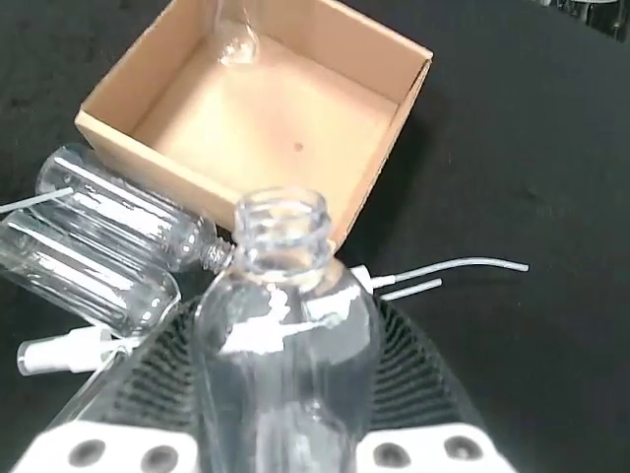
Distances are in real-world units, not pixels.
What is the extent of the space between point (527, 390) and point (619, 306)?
0.292 feet

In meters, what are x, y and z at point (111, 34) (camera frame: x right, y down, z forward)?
(-0.136, -0.136, 0.309)

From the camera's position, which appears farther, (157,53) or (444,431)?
(157,53)

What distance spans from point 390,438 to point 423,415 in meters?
0.011

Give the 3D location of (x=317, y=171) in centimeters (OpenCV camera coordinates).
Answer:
(0.5, -4.0, 29.7)

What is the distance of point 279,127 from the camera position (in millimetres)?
303

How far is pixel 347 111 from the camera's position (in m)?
0.312

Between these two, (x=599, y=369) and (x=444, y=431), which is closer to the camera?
(x=444, y=431)

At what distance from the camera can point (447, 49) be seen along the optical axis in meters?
0.341

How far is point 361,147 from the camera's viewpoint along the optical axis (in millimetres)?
306

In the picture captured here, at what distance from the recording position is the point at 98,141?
0.787ft

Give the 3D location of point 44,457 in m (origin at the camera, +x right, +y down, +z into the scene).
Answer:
(-0.043, 0.036, 0.072)

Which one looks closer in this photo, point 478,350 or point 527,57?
point 478,350

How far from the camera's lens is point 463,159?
0.314 meters

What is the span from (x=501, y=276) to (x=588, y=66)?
19.5 centimetres

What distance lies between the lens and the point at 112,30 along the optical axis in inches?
12.23

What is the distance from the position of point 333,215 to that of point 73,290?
0.157 meters

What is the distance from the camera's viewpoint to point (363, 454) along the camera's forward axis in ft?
0.254

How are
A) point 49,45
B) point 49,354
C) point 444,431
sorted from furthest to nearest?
point 49,45 → point 49,354 → point 444,431

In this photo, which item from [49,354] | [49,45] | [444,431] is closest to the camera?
[444,431]

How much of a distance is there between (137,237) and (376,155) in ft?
0.509

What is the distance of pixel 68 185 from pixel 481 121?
276mm

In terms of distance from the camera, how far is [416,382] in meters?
0.094
